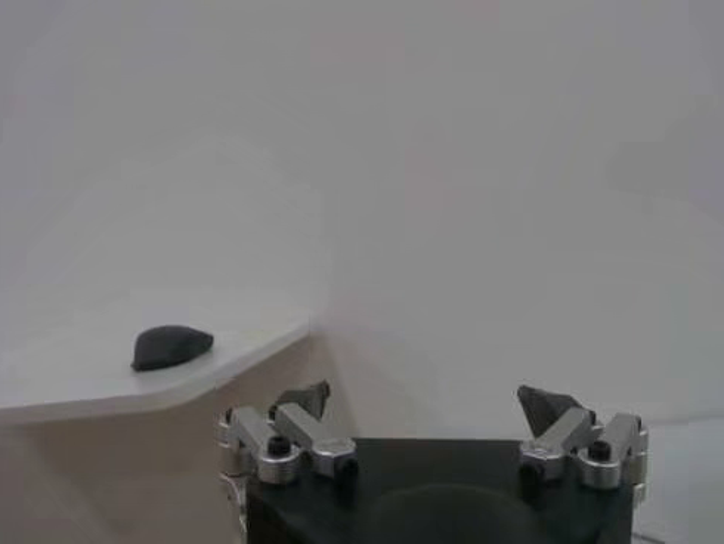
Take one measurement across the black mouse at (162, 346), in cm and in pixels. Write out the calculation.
Real size ≈ 8.1 cm
Edges: (135, 351), (212, 338)
Size in the image = √((212 - 135)² + (351 - 338)²) = 78 px
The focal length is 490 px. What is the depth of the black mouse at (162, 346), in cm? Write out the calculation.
Distance = focal length × real size / size in the image = 490 × 8.1 / 78 = 50.9 cm
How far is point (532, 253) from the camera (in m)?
0.672
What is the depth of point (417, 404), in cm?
72.0
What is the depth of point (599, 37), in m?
0.628
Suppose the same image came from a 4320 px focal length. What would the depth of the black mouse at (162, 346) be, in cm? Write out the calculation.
Distance = focal length × real size / size in the image = 4320 × 8.1 / 78 = 448.6 cm
